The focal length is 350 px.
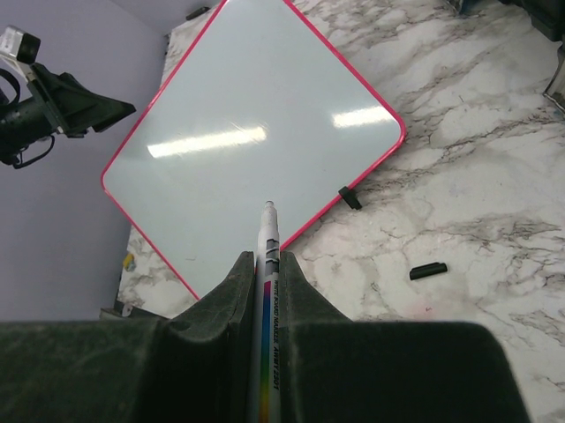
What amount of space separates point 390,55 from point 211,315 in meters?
0.509

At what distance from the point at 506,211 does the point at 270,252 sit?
1.103 ft

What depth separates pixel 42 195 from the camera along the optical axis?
0.723 m

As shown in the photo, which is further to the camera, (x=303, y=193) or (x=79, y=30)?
(x=79, y=30)

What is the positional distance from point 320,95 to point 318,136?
0.051 meters

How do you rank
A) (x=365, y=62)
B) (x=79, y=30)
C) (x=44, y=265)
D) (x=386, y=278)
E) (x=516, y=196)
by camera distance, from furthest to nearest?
1. (x=79, y=30)
2. (x=44, y=265)
3. (x=365, y=62)
4. (x=386, y=278)
5. (x=516, y=196)

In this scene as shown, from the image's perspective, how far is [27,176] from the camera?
27.68 inches

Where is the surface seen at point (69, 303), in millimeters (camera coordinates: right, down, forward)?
(-483, 202, 768)

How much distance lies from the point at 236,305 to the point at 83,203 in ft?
2.717

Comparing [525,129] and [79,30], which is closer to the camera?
[525,129]

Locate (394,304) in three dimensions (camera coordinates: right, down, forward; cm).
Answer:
(13.4, 11.2, 42.4)

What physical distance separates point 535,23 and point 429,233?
0.229m

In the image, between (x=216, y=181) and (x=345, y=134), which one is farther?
(x=216, y=181)

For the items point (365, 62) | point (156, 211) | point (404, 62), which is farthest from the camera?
point (156, 211)

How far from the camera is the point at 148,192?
562 mm

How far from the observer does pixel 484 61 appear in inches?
16.33

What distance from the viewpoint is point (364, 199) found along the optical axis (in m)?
0.476

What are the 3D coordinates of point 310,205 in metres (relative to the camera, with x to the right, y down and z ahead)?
(0.035, -0.011, 0.481)

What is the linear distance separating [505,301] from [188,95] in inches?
18.74

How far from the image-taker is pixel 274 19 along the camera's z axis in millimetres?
439

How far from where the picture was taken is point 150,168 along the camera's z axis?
0.550 meters

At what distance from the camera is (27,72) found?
0.476 metres

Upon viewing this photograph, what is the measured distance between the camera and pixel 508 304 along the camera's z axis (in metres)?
0.354
